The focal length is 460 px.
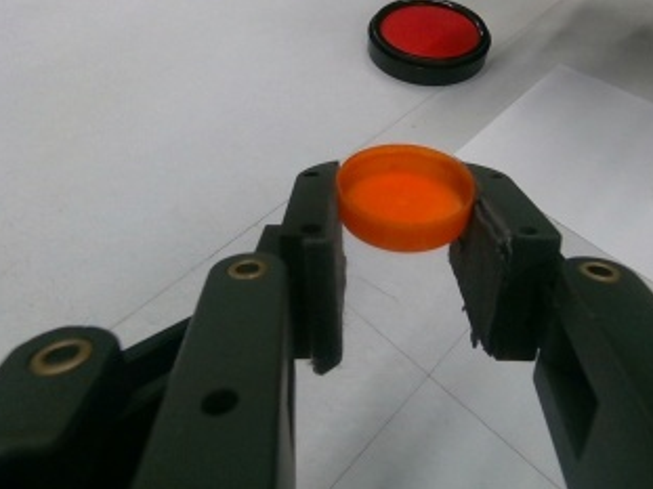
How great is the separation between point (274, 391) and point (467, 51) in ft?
0.774

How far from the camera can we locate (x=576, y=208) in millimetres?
192

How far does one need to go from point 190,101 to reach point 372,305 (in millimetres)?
146

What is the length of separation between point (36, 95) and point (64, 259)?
0.109 meters

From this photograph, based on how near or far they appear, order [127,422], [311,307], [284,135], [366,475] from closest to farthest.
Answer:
[127,422] → [311,307] → [366,475] → [284,135]

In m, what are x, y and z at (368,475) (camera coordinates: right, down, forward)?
(0.013, 0.070, 0.136)

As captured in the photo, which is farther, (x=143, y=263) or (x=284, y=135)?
(x=284, y=135)

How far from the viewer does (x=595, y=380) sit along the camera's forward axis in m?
0.062

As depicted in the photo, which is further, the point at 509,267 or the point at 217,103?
the point at 217,103

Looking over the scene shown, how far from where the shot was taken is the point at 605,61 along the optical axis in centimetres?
25.4

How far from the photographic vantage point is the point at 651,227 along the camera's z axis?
0.185 metres

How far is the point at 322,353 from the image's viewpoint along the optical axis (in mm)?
88

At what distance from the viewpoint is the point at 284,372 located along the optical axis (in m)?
0.061

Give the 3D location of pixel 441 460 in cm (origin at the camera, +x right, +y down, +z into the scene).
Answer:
(3.6, 6.7, 13.8)

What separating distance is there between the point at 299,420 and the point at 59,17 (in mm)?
278

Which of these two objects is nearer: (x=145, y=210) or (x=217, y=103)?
(x=145, y=210)

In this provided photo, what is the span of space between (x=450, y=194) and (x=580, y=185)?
12.9 cm

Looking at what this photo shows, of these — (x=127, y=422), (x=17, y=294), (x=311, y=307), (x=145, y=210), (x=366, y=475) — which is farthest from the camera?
(x=145, y=210)

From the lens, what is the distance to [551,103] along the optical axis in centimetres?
23.3

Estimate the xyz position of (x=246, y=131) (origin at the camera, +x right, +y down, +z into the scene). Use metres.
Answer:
(-0.038, -0.055, 0.225)

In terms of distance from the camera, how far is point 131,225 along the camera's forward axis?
19.3 centimetres

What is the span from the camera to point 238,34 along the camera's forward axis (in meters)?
0.273

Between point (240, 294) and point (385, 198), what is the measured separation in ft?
0.151
